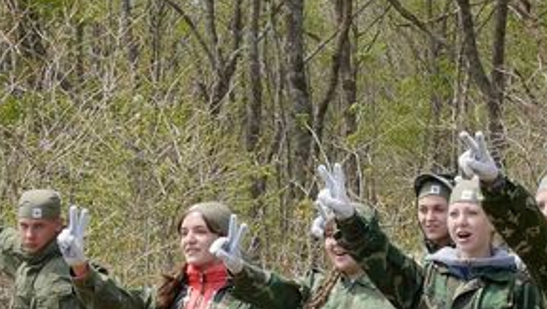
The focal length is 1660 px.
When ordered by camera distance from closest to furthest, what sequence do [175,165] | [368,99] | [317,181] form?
[175,165] < [317,181] < [368,99]

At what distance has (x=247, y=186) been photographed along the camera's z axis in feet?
44.0

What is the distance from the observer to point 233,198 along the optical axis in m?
12.5

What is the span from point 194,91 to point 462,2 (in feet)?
14.3

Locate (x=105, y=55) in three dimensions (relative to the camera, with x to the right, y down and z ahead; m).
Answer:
(-1.37, -0.80, 13.48)

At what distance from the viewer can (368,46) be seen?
30.5m

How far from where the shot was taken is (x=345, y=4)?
73.0 feet

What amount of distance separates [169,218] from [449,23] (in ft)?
66.9

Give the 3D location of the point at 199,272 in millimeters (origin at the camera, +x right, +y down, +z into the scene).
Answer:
(-358, 569, 8041)

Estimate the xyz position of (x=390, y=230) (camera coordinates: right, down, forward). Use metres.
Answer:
(0.89, 0.57, 12.57)

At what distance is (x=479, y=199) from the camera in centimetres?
705

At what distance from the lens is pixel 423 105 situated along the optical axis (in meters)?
30.6

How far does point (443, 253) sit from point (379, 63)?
88.7 feet

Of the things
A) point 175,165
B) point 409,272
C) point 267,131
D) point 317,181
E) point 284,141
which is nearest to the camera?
point 409,272

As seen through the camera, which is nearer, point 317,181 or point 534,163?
point 534,163

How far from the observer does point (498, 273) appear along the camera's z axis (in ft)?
23.8

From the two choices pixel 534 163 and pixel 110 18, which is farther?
pixel 110 18

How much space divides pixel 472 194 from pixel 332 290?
90 centimetres

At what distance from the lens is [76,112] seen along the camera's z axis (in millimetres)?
11875

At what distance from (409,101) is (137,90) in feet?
61.5

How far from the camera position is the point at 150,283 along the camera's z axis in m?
10.8

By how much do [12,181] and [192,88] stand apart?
9.39 meters

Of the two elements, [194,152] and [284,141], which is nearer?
[194,152]
